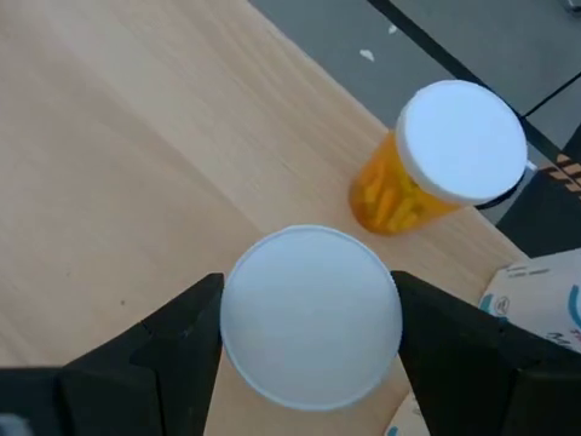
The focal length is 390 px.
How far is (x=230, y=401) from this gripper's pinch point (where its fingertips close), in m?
0.080

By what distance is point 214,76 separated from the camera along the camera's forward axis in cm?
19.8

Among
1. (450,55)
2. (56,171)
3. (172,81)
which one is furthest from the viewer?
(450,55)

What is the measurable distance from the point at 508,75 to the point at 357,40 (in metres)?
0.609

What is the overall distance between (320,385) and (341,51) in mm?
1509

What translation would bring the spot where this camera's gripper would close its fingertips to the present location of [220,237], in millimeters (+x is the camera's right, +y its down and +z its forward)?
(-36, -10, 67)

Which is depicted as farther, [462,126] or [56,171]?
[56,171]

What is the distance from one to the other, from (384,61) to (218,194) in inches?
57.29

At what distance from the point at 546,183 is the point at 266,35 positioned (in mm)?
1518

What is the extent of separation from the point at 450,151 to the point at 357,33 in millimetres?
1515

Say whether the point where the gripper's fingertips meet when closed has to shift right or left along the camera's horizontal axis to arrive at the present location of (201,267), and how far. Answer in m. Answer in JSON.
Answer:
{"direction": "left", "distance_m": 0.043}

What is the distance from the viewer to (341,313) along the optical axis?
0.096 m

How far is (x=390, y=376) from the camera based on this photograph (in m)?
0.175

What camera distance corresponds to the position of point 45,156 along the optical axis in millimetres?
170

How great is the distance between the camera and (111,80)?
186 millimetres

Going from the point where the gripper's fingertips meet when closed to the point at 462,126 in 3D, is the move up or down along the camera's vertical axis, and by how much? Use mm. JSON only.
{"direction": "up", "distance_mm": 50}

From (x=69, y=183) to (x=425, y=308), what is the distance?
0.514ft

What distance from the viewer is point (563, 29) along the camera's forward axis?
5.496 ft

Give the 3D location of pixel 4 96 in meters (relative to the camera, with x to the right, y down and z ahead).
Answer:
(-0.134, -0.057, 0.174)

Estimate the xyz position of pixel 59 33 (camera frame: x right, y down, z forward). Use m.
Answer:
(-0.115, -0.092, 0.188)

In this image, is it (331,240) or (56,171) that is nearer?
(331,240)

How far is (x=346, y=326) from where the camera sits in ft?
0.314

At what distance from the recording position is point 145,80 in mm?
190

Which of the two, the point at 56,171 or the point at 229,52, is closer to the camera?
the point at 56,171

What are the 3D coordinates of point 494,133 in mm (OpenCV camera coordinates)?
(70, -29, 138)

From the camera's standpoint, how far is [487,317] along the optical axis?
0.256 feet

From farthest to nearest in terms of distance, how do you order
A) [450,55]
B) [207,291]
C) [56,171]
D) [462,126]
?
[450,55]
[56,171]
[462,126]
[207,291]
